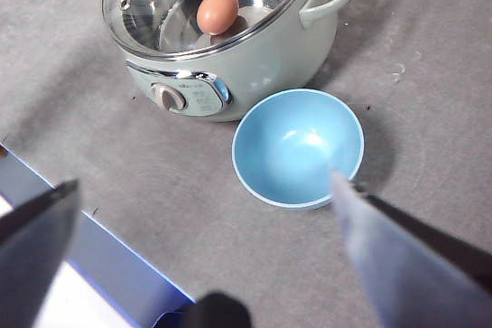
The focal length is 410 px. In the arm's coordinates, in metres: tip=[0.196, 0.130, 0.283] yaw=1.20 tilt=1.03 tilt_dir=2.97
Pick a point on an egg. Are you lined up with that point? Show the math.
Egg: at (218, 12)
Going straight down, the gripper lands at: (308, 324)
Error right in the image: about -0.046 m
Error up in the image: about 0.300 m
Image right, in the arm's axes = (cos(yaw), sin(yaw)) = (cos(1.20), sin(1.20)) = (0.362, 0.932)
Image up, in the arm's axes = (-sin(yaw), cos(yaw)) = (-0.932, 0.362)
Move = error right * image right + error up * image up = -0.046 * (0.362, 0.932) + 0.300 * (-0.932, 0.362) = (-0.296, 0.066) m
Goal = tip + move = (0.196, 0.130) + (-0.296, 0.066) = (-0.100, 0.196) m
Distance to move = sqrt((-0.296)^2 + 0.066^2) = 0.303 m
Lined up (within 0.02 m)? 0.303 >= 0.02, so no
